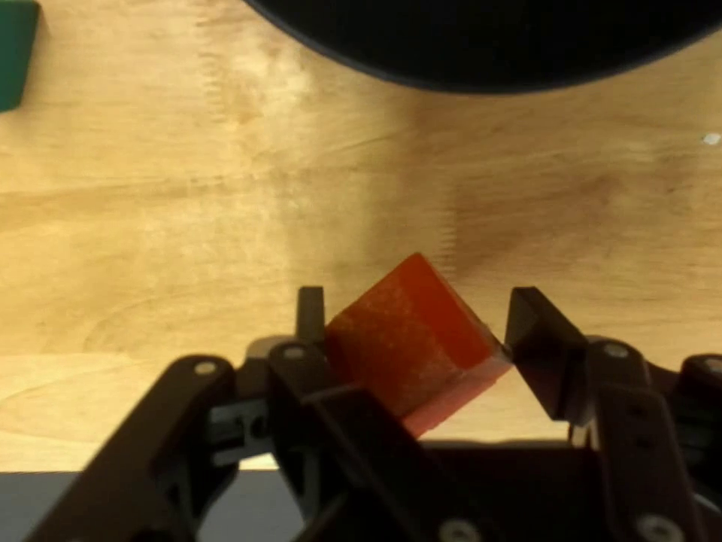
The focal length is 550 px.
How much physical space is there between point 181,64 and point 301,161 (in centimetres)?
5.3

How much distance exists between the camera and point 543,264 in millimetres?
216

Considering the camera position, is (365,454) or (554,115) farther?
(554,115)

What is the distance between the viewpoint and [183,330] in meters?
0.23

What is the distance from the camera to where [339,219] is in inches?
8.32

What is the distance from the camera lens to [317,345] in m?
0.13

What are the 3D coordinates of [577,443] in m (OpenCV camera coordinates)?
(0.043, 0.034, 0.112)

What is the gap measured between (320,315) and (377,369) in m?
0.02

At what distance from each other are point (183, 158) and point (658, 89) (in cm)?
16.6

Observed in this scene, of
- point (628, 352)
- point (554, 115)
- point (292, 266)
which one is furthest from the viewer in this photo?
point (292, 266)

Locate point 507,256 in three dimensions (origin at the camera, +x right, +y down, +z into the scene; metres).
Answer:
(0.055, -0.006, 0.215)

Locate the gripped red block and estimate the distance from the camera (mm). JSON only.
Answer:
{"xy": [411, 342], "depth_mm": 138}

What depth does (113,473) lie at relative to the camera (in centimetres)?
8.3

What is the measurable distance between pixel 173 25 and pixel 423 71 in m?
0.10

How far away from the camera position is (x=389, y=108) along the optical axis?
193 mm

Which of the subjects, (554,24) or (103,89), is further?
(103,89)

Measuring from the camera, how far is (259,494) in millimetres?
276

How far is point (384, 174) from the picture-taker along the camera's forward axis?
0.20 meters
